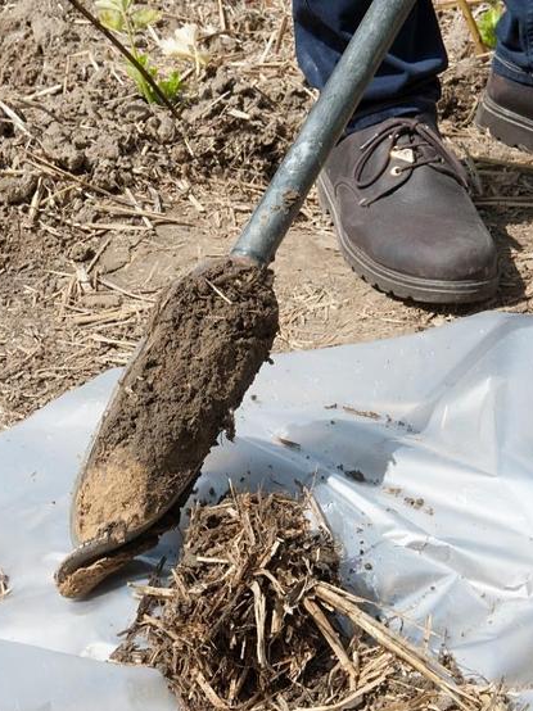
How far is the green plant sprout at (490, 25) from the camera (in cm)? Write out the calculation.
Opposite edges: (499, 0), (489, 50)
Actual size ~ 16.6 cm
Apparent size = sqrt((499 - 489)**2 + (50 - 0)**2) = 51 px
Focal length ~ 1120 px
Distance = focal length * actual size / apparent size = 1120 * 16.6 / 51 = 364.5 cm
